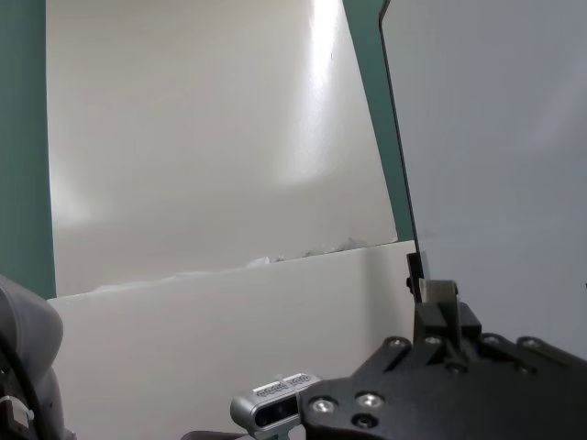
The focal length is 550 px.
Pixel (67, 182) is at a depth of 142.2 centimeters.
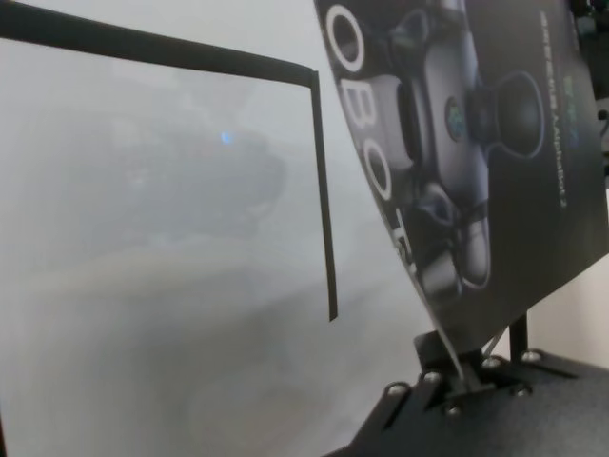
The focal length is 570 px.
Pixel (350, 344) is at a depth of 50.6 centimeters.
